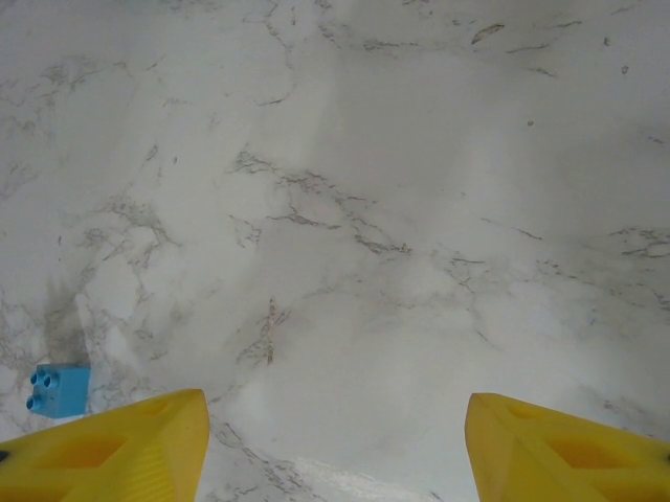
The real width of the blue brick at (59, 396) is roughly 3.4 cm.
